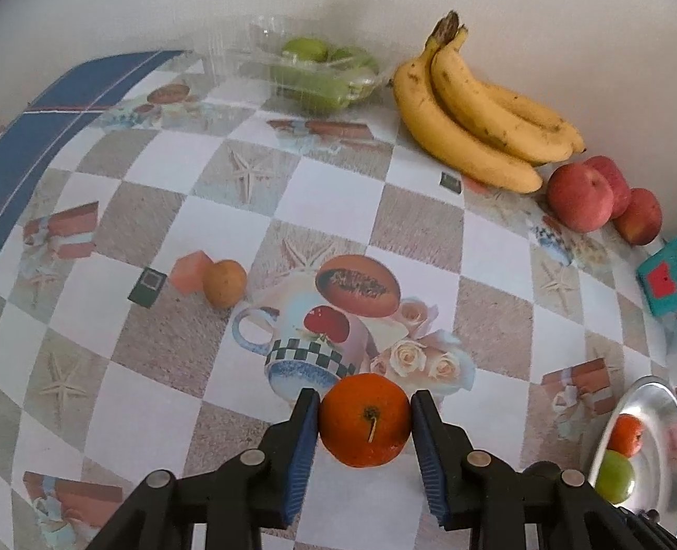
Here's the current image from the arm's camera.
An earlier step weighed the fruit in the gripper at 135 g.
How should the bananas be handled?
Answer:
Gently, to avoid bruising them
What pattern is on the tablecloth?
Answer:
It has a grey and white checked pattern with printed pictures such as starfish and roses.
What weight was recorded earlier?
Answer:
The recorded weight was 135 g.
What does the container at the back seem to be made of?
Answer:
Clear plastic
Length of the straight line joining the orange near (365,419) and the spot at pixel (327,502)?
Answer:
3 in
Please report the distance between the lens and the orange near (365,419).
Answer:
4 in
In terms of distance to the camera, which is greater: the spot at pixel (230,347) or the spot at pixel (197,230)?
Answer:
the spot at pixel (197,230)
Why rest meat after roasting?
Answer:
Resting lets the juices settle back into the meat, so less is lost when it is cut.
